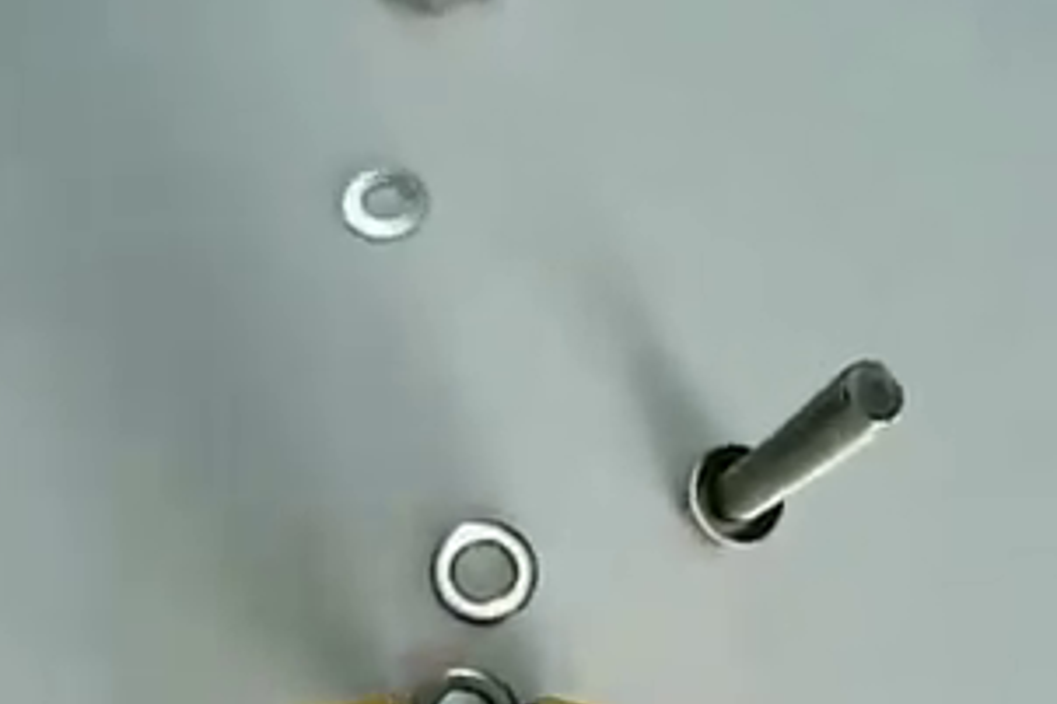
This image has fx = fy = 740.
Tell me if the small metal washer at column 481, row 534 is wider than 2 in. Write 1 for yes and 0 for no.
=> 0
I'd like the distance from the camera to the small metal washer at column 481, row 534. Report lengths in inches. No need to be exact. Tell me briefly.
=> Roughly 5 in.
